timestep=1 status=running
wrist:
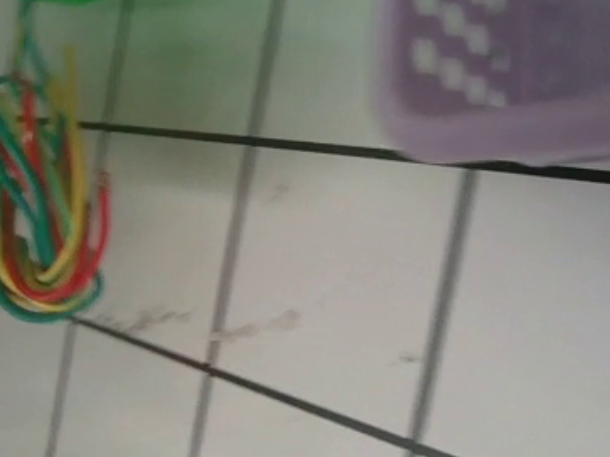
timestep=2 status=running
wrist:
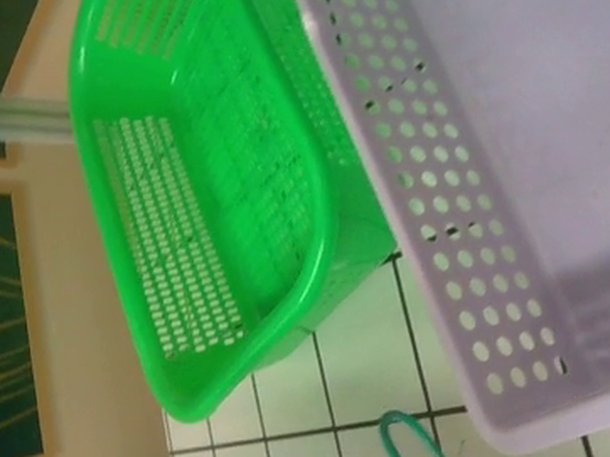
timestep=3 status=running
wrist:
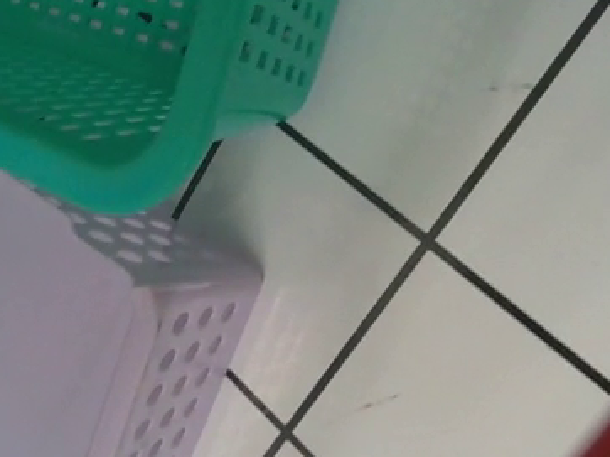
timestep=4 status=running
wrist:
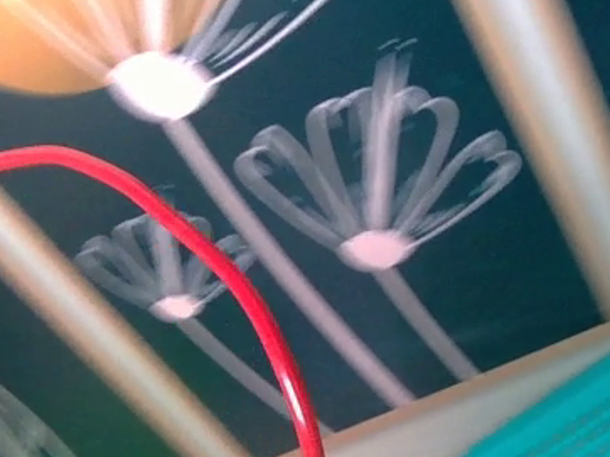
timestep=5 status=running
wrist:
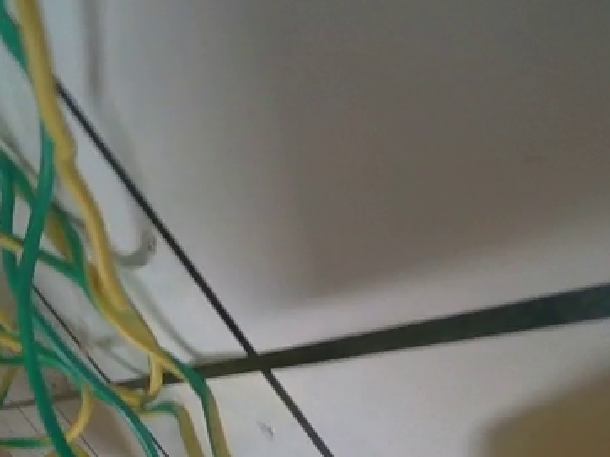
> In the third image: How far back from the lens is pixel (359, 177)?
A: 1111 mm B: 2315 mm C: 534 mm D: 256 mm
D
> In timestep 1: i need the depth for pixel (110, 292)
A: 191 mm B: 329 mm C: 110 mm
B
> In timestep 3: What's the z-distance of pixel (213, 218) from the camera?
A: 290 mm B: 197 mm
A
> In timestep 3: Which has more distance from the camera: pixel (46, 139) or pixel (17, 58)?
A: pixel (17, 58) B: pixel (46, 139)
A
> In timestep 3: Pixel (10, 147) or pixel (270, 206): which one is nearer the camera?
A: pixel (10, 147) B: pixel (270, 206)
A
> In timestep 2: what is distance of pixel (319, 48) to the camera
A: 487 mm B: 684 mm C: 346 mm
C
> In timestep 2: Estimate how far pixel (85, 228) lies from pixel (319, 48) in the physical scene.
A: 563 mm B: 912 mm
A
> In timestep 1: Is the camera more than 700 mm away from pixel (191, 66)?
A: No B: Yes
A
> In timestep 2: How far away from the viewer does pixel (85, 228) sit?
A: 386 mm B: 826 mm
B
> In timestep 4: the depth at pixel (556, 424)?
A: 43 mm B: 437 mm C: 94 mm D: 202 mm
B
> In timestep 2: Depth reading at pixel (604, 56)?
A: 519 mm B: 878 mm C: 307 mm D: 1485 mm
C
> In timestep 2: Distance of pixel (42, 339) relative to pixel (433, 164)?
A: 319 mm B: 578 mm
B
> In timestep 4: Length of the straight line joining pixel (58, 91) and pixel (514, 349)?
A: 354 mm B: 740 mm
A
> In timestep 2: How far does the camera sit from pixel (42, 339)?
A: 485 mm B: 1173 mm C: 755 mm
C
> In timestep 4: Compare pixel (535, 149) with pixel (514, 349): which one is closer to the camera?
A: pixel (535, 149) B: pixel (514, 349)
A
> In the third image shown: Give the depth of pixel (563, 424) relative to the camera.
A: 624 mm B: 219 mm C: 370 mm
B
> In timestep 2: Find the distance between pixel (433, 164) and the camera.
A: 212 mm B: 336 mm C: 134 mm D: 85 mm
B
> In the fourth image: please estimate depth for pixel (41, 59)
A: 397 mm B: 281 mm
A
